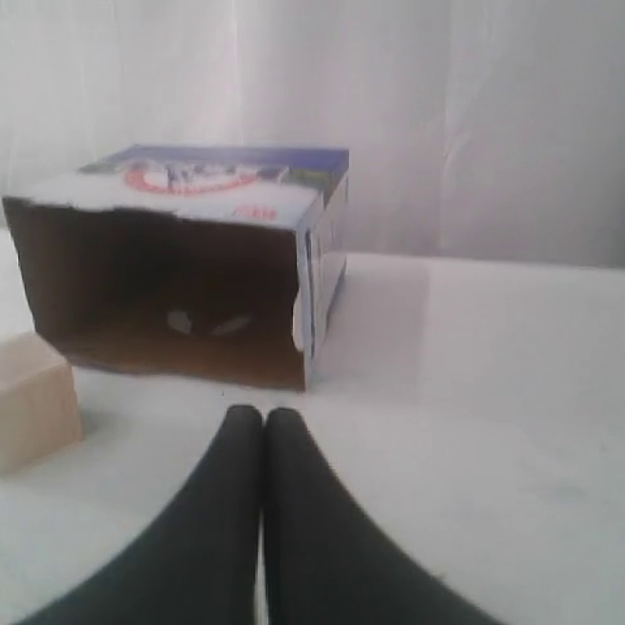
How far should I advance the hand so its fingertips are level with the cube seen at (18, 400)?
0.262 m
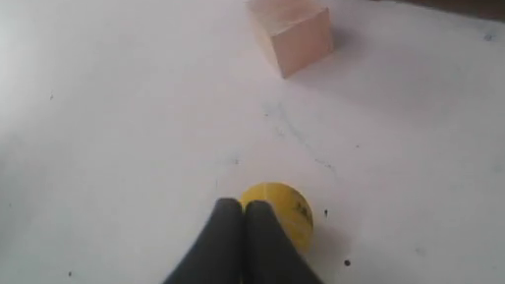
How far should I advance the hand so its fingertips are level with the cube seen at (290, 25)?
0.328 m
